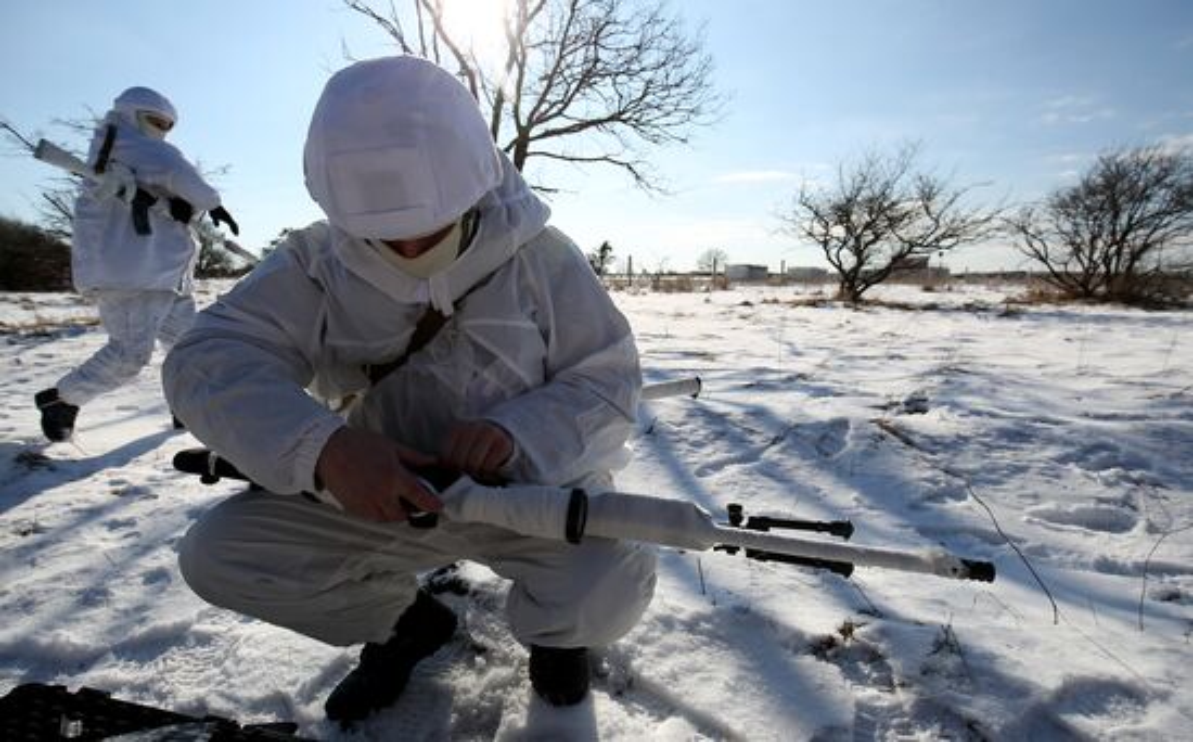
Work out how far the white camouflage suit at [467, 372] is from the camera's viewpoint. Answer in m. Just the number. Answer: 1.171
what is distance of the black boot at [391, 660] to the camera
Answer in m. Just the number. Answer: 1.174
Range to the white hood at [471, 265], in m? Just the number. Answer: 1.118
